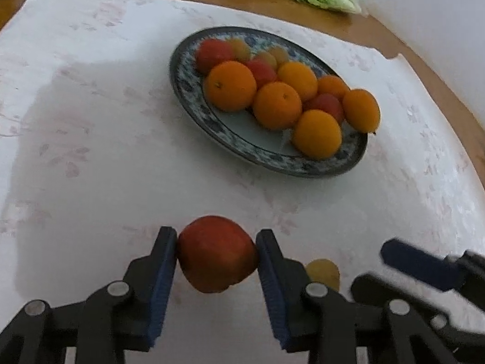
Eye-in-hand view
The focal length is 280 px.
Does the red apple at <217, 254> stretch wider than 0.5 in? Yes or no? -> yes
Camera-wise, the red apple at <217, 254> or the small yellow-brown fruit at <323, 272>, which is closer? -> the red apple
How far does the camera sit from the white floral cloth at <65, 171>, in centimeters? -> 15.1 cm
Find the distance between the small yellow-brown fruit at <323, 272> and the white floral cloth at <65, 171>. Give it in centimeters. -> 15.8 cm
